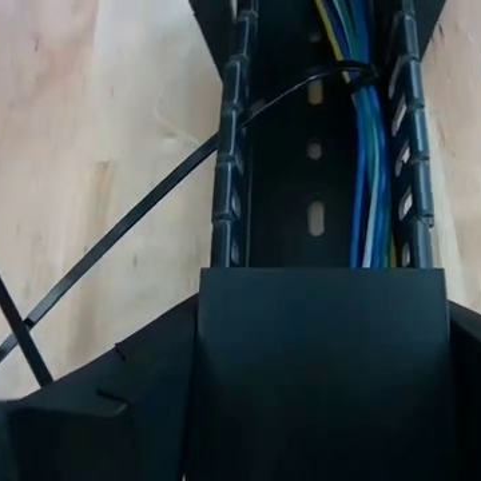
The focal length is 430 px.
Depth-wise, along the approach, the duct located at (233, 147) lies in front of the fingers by 0.01 m.
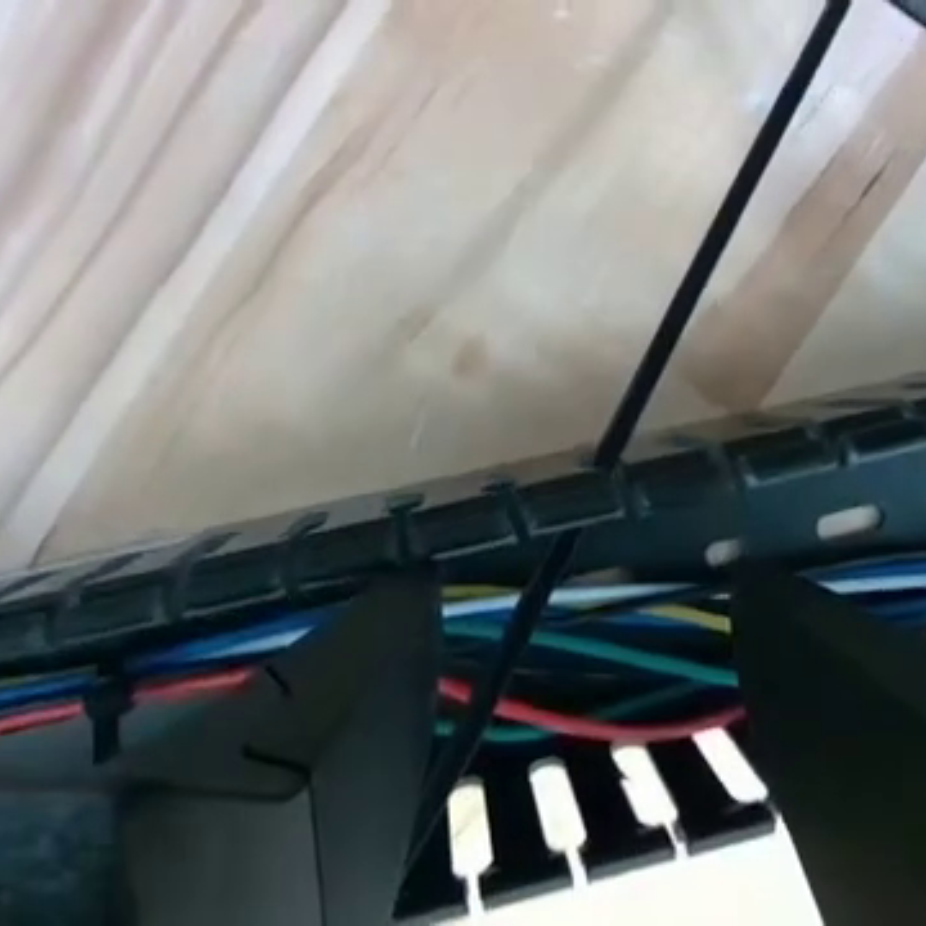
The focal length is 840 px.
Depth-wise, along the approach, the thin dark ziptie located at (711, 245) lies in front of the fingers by 0.06 m.
